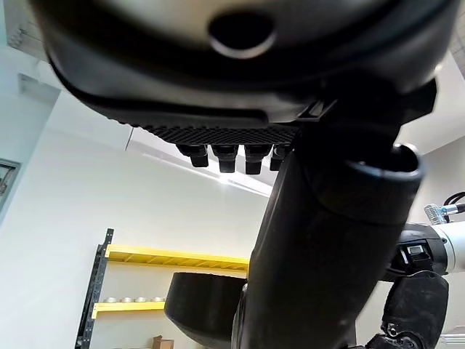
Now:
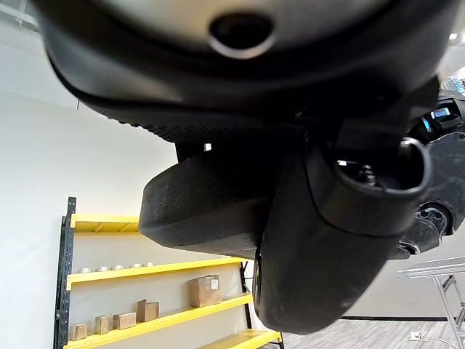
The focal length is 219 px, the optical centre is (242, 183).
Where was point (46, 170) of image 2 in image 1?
[92, 202]
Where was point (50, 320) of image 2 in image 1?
[73, 346]
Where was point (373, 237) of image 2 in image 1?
on the gripper
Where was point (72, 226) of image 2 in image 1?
[106, 256]
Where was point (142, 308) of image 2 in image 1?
[157, 345]
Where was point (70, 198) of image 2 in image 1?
[108, 230]
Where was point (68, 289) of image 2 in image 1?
[93, 317]
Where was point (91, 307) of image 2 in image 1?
[111, 337]
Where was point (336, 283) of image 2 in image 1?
on the gripper
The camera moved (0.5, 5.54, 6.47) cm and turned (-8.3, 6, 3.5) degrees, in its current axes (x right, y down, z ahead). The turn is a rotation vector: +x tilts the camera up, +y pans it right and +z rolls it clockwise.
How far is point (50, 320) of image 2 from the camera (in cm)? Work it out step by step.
In image 1: (73, 346)
Lens distortion: small
Corrected for the turn = (73, 346) rotated by (8.3, -6, -3.5) degrees = (62, 322)
Parallax in x = 62 - 50 = 12 px
Pixels from centre = 62 - 242 = -180 px
Depth = (focal length × move right - pixels from centre × move ahead) / parallax = (219 × 0.5 - (-180) × 6.47) / 12 = (109.5 - (-1164.6)) / 12 = 1274.1 / 12 = 106.2 cm
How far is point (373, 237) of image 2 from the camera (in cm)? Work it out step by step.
In image 1: it moves with the camera, so can't triangulate
Depth ≈ 7.0 cm
